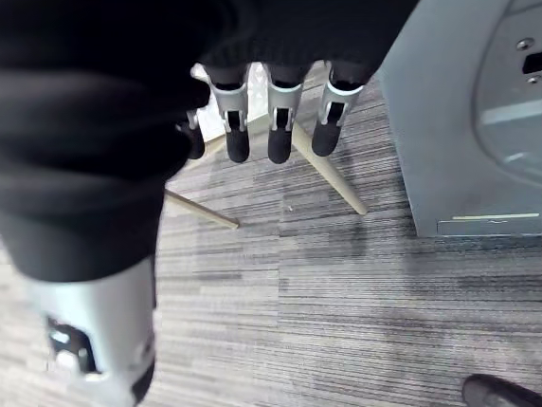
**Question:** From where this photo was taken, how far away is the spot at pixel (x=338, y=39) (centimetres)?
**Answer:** 7.7 centimeters

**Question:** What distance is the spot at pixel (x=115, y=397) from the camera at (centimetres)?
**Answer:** 7.7 centimeters

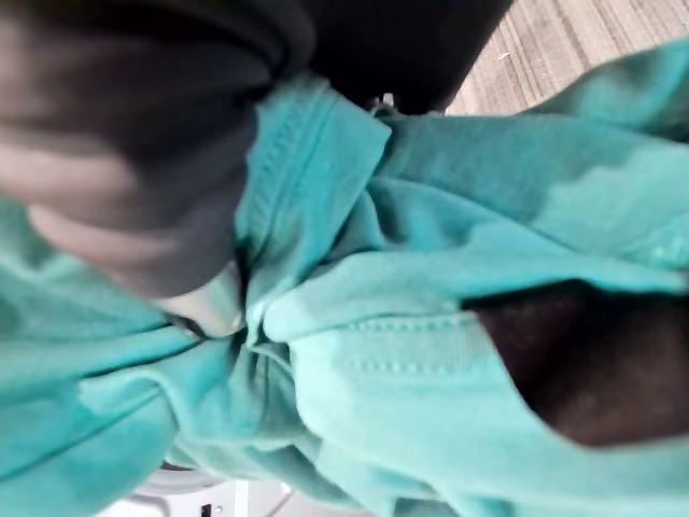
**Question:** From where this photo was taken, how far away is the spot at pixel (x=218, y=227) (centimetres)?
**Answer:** 7.0 centimeters

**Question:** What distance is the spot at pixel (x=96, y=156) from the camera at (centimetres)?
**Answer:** 5.1 centimeters

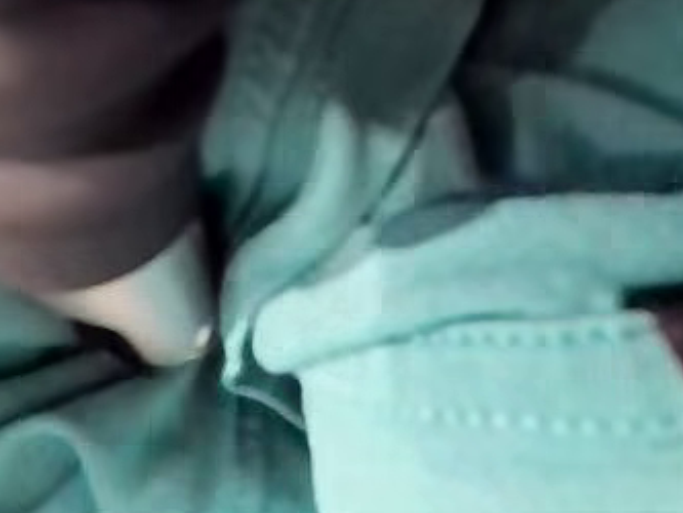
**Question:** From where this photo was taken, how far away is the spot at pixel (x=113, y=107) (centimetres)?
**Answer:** 6.3 centimeters

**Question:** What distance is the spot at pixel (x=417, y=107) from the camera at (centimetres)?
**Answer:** 7.7 centimeters

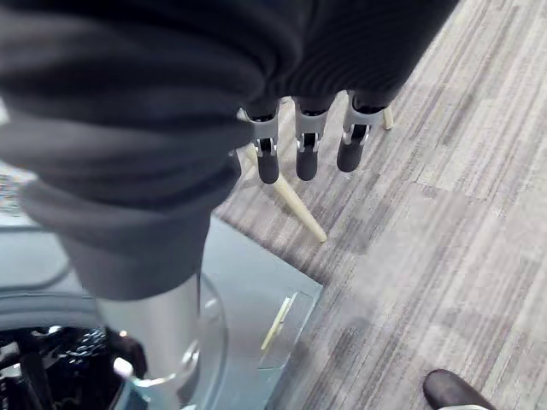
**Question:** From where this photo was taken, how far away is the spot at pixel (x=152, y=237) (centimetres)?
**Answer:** 6.3 centimeters

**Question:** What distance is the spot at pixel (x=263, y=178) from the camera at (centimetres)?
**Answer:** 18.6 centimeters

